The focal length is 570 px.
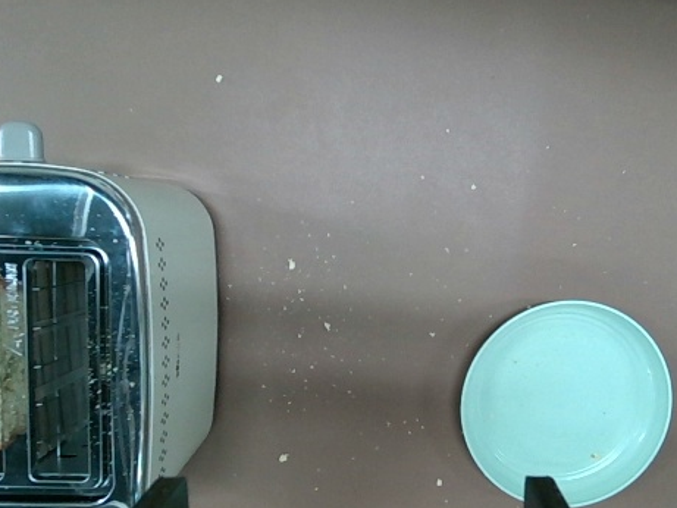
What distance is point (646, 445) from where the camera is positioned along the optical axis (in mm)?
511

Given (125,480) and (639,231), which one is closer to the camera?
(125,480)

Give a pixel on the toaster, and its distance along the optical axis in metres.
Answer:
(160, 357), 0.381 metres

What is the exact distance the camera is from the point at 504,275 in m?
0.521

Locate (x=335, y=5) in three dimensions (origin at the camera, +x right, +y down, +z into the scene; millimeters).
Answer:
(-2, -221, 514)

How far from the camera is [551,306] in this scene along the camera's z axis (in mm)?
499

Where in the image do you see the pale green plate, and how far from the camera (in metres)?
(566, 401), 0.521 metres

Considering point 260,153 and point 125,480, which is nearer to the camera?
point 125,480

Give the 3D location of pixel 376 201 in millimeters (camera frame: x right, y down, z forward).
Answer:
(36, -47, 524)

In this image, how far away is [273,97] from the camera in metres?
0.523

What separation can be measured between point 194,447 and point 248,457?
0.266ft

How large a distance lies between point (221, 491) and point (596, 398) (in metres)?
0.372

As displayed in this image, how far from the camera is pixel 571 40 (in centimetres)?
50.3

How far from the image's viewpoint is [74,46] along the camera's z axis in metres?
0.530

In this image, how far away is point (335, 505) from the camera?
54.5cm

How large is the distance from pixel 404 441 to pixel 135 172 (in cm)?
35.2

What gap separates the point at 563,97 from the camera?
0.507 meters

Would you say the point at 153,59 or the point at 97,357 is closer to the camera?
the point at 97,357

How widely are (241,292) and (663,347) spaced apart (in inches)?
15.95
